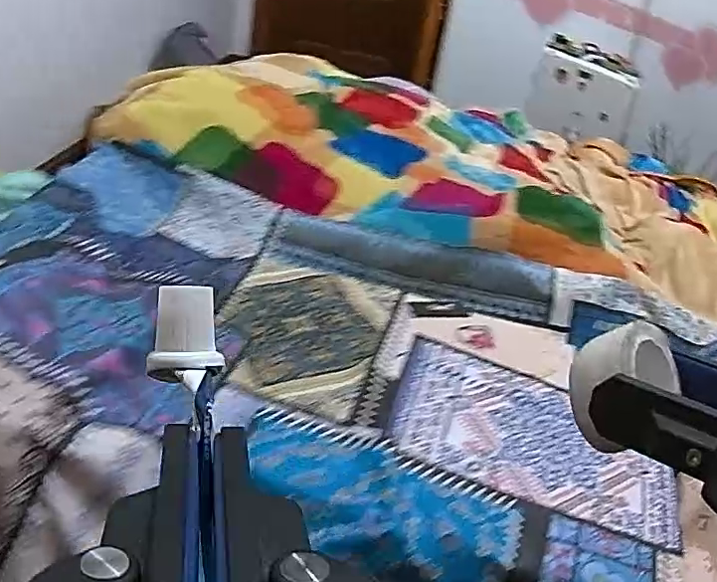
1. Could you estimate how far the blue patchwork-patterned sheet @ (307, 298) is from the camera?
26.8 inches
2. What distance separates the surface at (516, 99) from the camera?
92.4 inches
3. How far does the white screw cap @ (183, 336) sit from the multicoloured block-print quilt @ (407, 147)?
38.4 inches
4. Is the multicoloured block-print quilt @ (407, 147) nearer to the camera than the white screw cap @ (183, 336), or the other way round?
the white screw cap
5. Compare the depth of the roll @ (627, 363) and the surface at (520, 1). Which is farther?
the surface at (520, 1)
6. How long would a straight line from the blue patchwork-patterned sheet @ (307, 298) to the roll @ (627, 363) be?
20.6 inches
